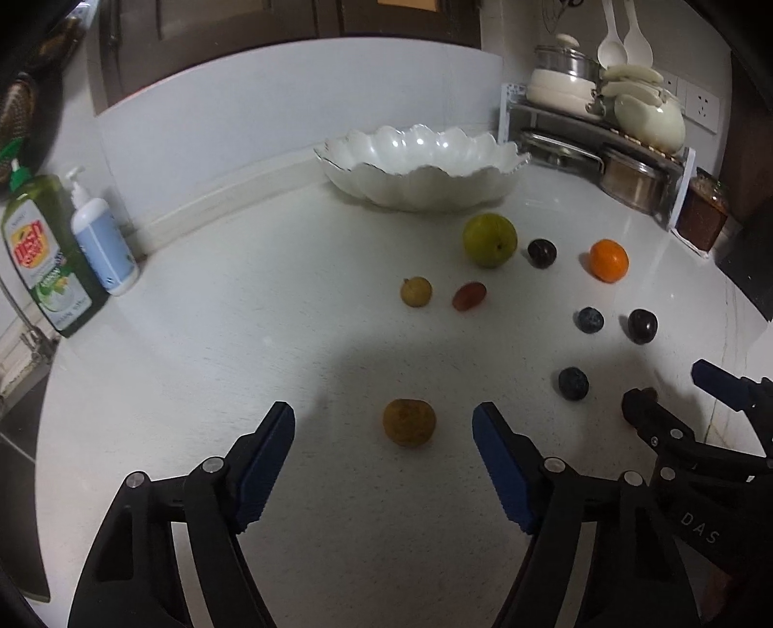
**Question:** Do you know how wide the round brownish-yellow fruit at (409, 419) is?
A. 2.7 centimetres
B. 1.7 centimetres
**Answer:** A

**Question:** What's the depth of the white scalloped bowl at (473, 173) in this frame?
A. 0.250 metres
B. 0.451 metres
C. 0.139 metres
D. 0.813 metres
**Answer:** A

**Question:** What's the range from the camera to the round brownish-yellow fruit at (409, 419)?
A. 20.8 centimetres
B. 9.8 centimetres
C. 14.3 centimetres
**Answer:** C

